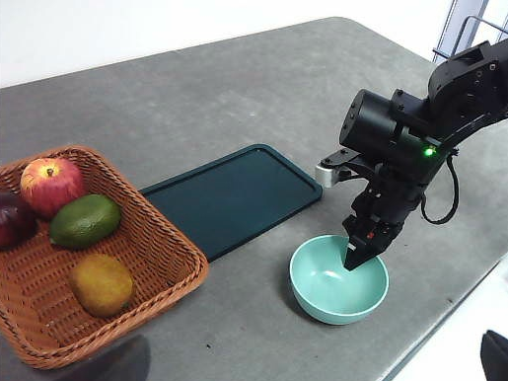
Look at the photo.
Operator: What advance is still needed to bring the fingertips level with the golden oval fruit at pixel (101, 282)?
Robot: Around 31.8 centimetres.
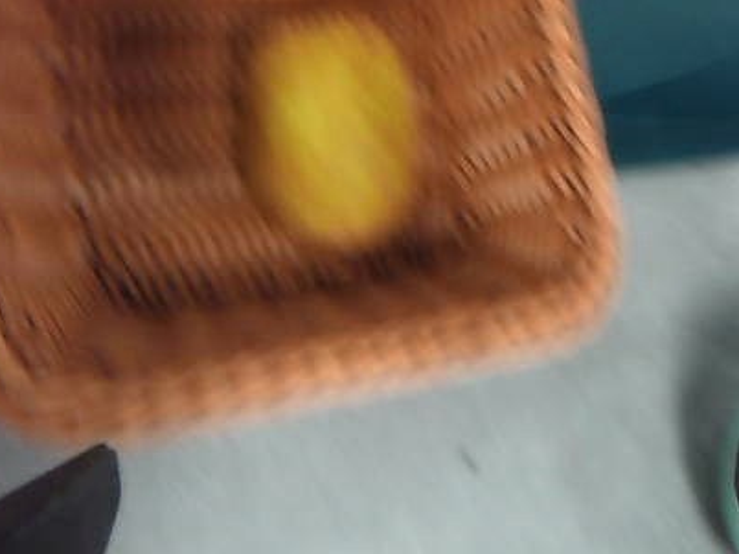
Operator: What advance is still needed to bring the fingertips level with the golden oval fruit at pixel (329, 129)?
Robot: Around 14.4 centimetres.
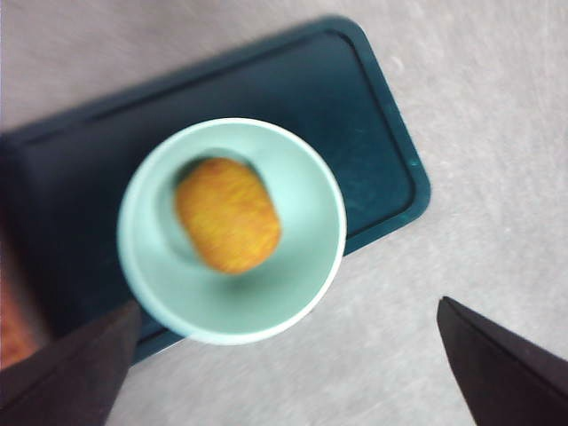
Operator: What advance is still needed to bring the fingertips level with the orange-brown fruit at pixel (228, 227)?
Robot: Around 10.5 centimetres.
